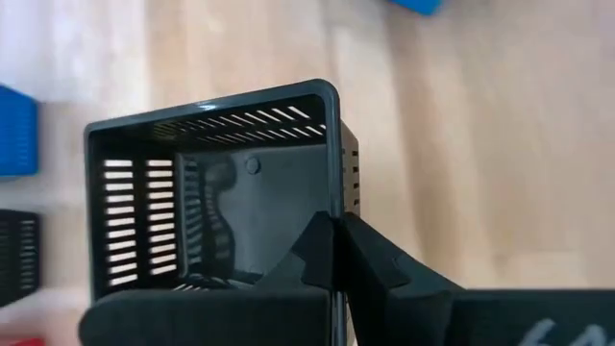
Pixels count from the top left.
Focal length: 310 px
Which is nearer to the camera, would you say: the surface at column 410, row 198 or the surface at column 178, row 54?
The surface at column 410, row 198.
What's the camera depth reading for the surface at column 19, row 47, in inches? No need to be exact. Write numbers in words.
Fifteen inches.
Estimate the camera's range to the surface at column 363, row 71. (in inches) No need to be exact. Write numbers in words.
Ten inches.
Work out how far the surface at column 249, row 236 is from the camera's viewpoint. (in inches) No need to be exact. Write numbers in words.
Seven inches.
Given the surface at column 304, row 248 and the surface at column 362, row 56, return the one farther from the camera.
The surface at column 362, row 56.
